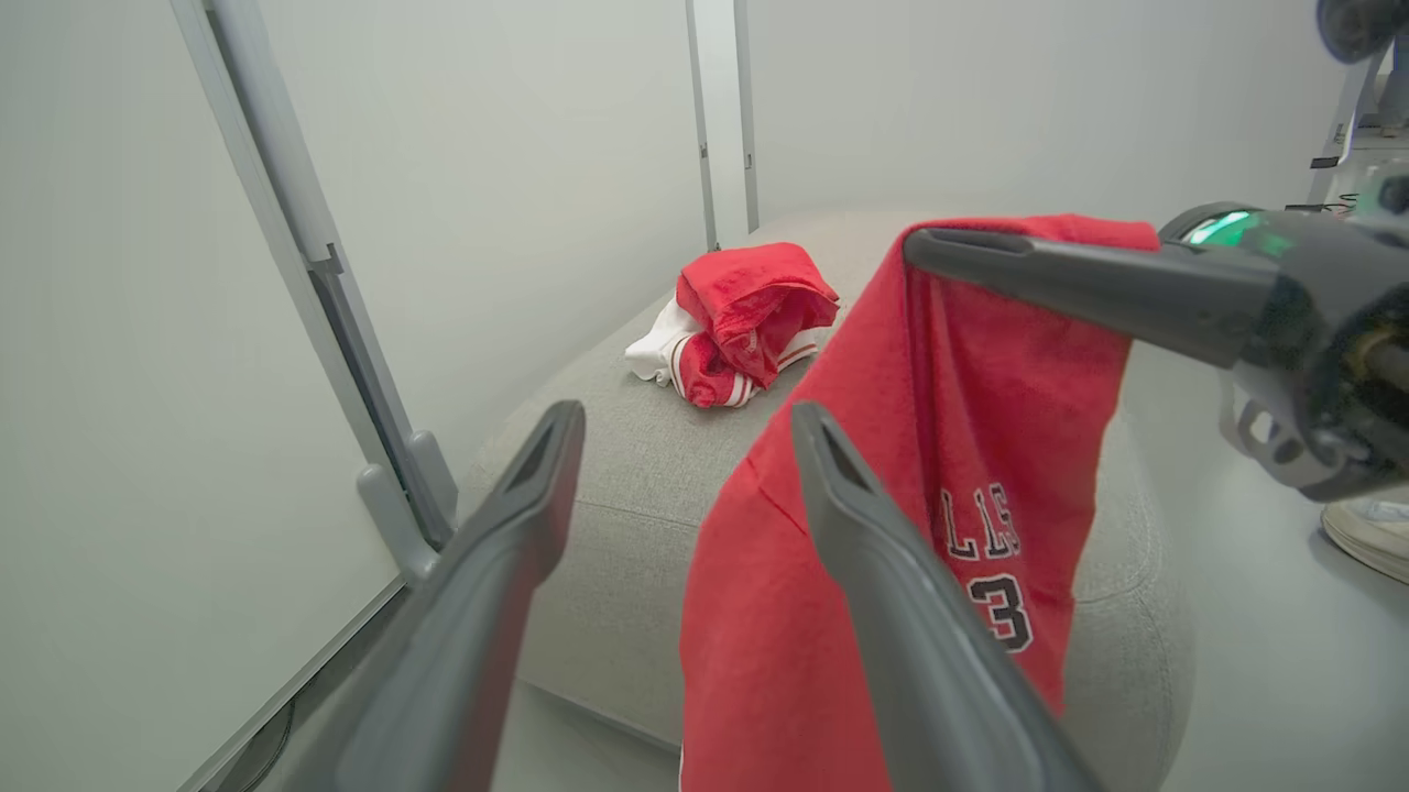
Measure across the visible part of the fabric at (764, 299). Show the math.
Physical span ≈ 9.5 cm
Endpoints: (712, 337), (814, 264)
Apparent span = √((814 - 712)² + (337 - 264)²) = 125 px
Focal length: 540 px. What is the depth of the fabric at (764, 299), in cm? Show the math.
Depth = focal length × physical span / apparent span = 540 × 9.5 / 125 = 41.0 cm
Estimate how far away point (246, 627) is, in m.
0.54
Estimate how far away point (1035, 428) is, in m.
0.15
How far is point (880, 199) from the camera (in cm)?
121.9
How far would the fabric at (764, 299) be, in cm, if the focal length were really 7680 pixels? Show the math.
Depth = focal length × physical span / apparent span = 7680 × 9.5 / 125 = 583.7 cm
